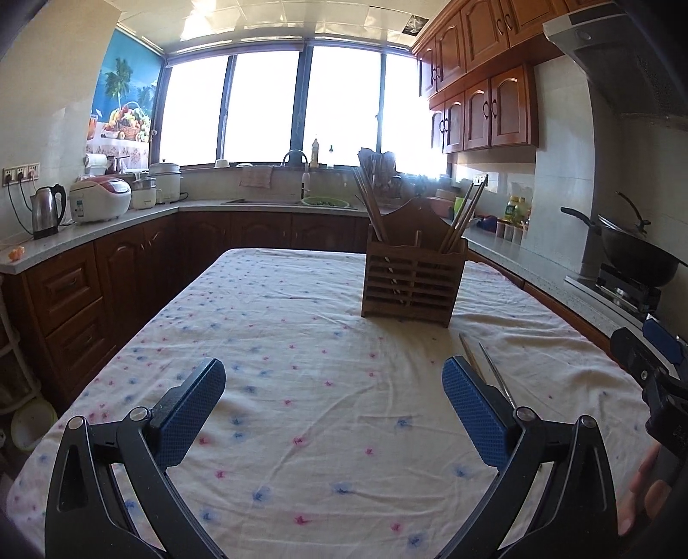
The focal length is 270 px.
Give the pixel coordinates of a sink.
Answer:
(297, 200)

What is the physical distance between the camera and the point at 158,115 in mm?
1668

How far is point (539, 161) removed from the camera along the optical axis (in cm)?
76.9

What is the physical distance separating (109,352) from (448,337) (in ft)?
3.949

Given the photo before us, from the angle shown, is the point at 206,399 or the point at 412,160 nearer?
the point at 206,399

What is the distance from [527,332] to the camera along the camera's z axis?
362 mm

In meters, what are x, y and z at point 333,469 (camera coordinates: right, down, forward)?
(0.002, 0.138, 0.161)

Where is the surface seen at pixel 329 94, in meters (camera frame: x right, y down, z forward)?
(-0.011, -1.552, 1.799)

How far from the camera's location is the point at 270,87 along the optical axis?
5.741ft

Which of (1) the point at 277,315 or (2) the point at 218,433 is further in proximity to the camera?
(1) the point at 277,315

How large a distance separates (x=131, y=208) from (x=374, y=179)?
161.4 centimetres

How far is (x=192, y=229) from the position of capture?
140.9cm

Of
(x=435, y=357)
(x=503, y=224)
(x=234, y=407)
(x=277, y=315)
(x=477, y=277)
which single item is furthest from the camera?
(x=503, y=224)

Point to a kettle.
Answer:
[47,211]

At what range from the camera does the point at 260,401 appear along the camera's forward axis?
0.725 feet

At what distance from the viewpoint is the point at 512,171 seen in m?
1.221

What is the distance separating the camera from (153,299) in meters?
1.180

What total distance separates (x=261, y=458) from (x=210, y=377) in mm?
120

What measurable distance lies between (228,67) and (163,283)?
1909mm
